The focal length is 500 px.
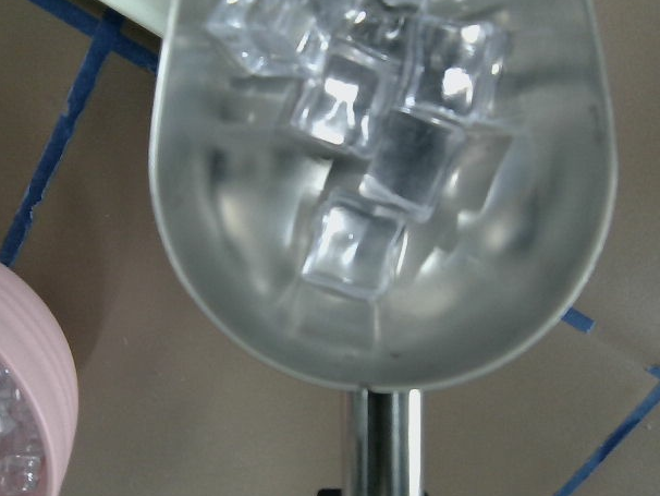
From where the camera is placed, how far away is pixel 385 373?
0.310 ft

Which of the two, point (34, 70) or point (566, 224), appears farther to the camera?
point (34, 70)

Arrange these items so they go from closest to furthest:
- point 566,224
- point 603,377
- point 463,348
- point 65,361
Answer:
point 463,348 < point 566,224 < point 65,361 < point 603,377

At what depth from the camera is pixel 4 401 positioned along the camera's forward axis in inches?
10.18

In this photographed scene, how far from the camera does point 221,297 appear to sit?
0.11 meters

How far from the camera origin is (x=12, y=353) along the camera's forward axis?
0.21 m

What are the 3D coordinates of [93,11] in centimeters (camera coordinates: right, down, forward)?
(-11.9, -11.8, 25.1)

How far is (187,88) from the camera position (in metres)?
0.13

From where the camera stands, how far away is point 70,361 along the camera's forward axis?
0.26m

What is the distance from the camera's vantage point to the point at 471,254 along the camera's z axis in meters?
0.12

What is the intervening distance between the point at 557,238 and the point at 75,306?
0.28 meters

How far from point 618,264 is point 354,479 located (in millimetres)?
271

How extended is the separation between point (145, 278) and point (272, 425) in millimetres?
127

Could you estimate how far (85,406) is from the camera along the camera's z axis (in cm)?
32.4

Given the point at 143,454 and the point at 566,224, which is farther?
the point at 143,454

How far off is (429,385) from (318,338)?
0.03 m

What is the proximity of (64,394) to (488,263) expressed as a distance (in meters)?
0.21

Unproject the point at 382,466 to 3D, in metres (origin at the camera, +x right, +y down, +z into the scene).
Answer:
(0.010, 0.039, 0.091)

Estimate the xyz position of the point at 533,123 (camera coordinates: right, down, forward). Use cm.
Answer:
(5.3, -3.3, 13.2)

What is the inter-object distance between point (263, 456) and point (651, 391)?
26.2 centimetres

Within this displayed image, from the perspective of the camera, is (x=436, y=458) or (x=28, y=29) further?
(x=436, y=458)

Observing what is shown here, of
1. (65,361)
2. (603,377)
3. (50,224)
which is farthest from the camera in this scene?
(603,377)

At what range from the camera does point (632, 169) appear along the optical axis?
0.932ft
